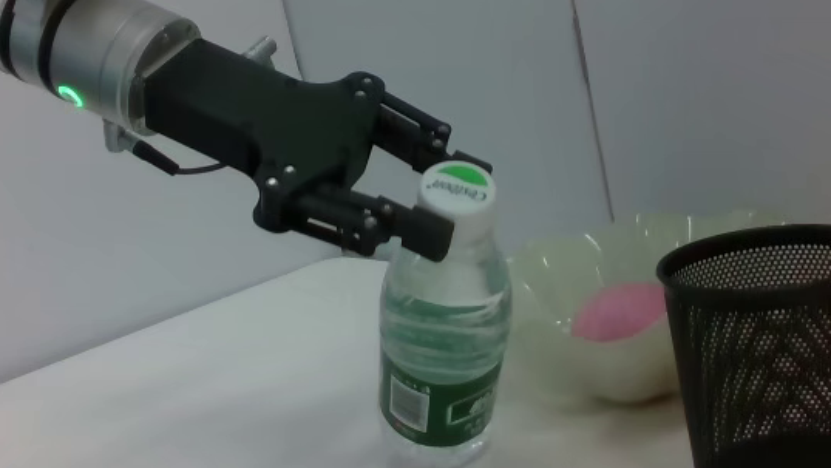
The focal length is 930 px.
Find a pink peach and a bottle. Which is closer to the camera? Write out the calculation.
Pink peach: at (620, 308), depth ≈ 49.0 cm
Bottle: at (445, 343), depth ≈ 41.3 cm
Depths: 41.3 < 49.0
Closer: bottle
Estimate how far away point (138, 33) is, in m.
0.386
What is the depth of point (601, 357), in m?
0.460
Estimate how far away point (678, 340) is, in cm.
37.0
